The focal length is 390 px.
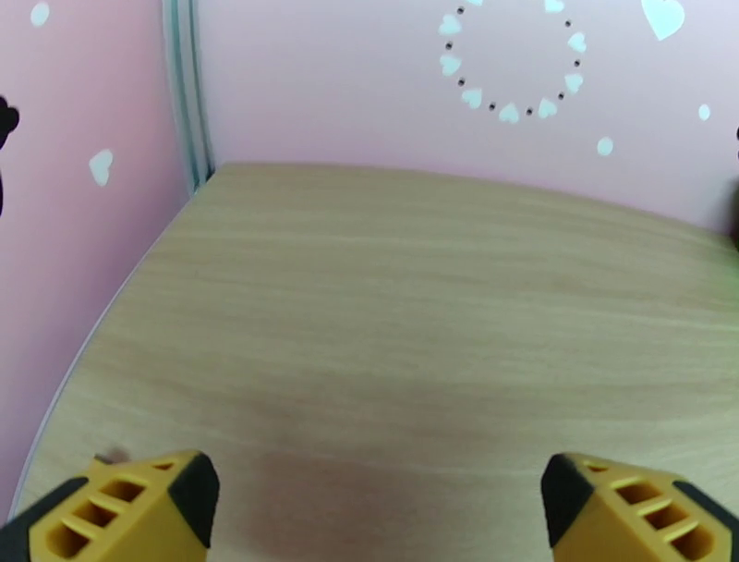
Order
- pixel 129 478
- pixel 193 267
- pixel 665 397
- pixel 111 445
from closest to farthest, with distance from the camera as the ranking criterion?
pixel 129 478 → pixel 111 445 → pixel 665 397 → pixel 193 267

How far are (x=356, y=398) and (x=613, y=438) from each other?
0.165m

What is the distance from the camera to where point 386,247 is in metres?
0.322

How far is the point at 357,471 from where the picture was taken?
0.606ft

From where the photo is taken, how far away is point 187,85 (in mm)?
369

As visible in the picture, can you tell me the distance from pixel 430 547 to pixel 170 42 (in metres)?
0.508

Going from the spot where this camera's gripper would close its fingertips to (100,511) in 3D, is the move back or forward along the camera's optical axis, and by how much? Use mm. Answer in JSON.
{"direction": "back", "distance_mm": 34}

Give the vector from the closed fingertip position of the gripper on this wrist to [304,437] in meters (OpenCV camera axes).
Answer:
(-0.041, 0.033, 0.107)

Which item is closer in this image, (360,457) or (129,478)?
(129,478)

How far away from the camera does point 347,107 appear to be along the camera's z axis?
1.318 ft

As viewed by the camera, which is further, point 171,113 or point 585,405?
point 171,113

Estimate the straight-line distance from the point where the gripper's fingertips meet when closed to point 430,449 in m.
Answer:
0.114

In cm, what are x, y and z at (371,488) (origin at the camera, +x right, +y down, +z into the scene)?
(-0.2, 10.1, 17.8)

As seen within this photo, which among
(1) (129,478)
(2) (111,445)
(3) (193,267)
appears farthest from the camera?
(3) (193,267)

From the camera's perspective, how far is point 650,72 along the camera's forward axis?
11.93 inches

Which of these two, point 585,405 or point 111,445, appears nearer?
point 111,445

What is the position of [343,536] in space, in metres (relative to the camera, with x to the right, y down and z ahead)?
(-0.016, 0.120, 0.158)

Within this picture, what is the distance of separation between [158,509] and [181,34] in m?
0.465

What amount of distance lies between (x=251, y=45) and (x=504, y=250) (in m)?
0.351

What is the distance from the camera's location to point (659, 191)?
397mm

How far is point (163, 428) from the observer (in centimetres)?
19.2

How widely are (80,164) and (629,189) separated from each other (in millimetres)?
617

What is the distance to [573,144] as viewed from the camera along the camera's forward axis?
38.9 cm

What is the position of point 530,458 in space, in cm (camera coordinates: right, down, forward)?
(8.7, 9.5, 18.9)

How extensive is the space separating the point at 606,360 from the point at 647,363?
4.0cm

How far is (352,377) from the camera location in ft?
0.750

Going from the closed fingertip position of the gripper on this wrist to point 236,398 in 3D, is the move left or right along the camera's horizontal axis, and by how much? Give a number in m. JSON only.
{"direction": "left", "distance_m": 0.085}
